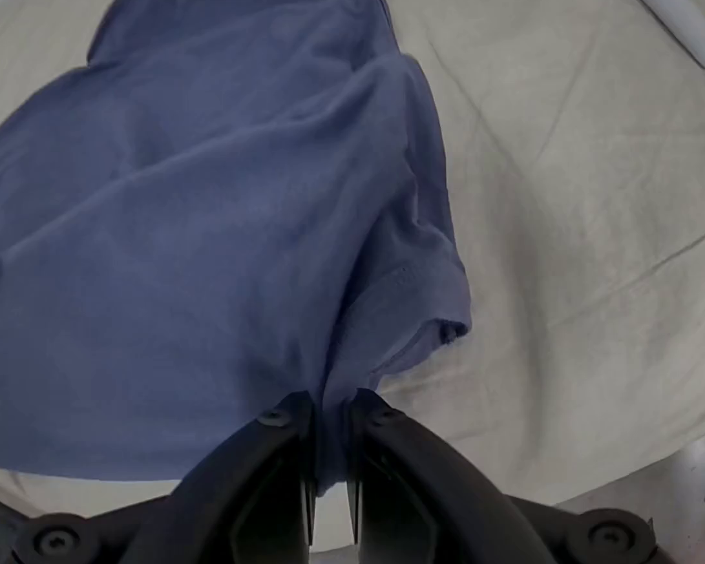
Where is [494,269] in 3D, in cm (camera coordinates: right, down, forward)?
(5.8, -0.4, 14.3)

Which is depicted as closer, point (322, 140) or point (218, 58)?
point (322, 140)

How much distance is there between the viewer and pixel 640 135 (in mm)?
143

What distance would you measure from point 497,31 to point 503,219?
122 millimetres

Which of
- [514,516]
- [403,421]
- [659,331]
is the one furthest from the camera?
[659,331]

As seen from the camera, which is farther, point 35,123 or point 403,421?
point 35,123

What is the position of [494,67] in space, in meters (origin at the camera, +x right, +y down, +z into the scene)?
(0.078, -0.113, 0.165)

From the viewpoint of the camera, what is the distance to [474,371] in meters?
0.14

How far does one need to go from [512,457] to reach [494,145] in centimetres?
13.5

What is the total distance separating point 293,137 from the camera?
15.2 cm

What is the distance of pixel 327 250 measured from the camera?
0.14 meters

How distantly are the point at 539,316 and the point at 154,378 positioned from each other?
0.17 meters

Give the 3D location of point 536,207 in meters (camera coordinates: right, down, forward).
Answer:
(0.080, -0.031, 0.146)

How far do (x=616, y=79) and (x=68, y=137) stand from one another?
35.9 cm

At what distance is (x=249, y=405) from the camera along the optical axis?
14.3cm

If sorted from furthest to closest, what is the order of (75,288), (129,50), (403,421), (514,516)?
1. (129,50)
2. (75,288)
3. (403,421)
4. (514,516)

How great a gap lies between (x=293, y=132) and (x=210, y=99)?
0.232 feet

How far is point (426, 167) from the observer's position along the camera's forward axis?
15.0cm

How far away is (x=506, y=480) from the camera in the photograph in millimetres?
126

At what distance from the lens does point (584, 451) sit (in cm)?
12.3

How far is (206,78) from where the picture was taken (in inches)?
7.23

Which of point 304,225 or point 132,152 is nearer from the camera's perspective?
point 304,225

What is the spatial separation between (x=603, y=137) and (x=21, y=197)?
37.4 cm
